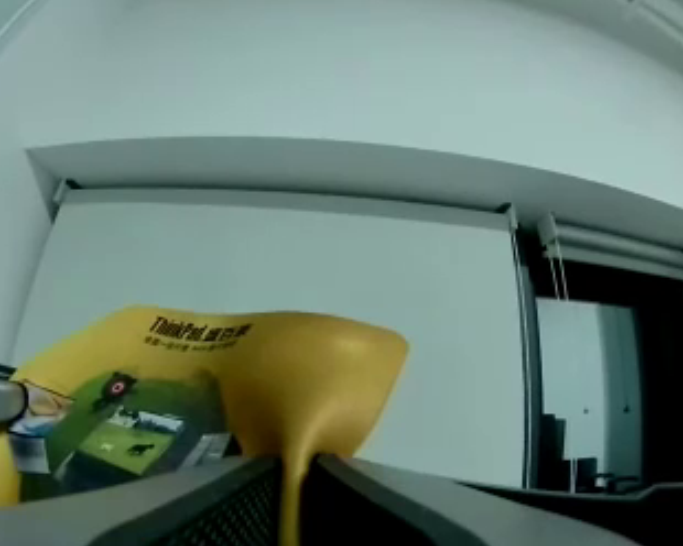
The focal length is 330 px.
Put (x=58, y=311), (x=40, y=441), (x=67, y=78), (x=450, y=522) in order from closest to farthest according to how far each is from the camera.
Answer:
(x=450, y=522), (x=40, y=441), (x=58, y=311), (x=67, y=78)

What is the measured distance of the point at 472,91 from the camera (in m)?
0.800

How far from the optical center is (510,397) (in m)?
0.668

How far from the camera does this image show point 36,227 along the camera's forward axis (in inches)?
28.51

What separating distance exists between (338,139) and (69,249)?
72.9 centimetres

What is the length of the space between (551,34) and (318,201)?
45.16 inches

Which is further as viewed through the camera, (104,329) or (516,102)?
(516,102)

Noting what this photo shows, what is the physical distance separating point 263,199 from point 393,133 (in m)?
0.339

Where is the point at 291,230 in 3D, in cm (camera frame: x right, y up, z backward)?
(-11.4, 10.1, -76.6)

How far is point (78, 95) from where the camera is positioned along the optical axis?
72.8 centimetres

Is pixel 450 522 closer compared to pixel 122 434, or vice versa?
pixel 450 522

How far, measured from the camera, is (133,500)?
0.059m

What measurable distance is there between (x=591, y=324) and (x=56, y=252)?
181.7 cm

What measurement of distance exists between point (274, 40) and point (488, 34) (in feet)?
2.260

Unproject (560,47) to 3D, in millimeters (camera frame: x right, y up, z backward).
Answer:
(800, 815, -987)

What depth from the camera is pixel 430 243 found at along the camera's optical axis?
30.93 inches

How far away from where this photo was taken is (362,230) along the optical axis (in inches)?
30.80

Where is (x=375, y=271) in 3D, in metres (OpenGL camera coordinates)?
(0.077, 0.003, -0.745)

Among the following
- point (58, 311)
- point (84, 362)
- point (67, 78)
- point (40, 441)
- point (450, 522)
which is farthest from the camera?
point (67, 78)

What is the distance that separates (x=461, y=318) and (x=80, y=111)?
1110 mm

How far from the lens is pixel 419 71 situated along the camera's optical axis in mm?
814

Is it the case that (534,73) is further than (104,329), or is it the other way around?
(534,73)

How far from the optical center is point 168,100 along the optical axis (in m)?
0.720
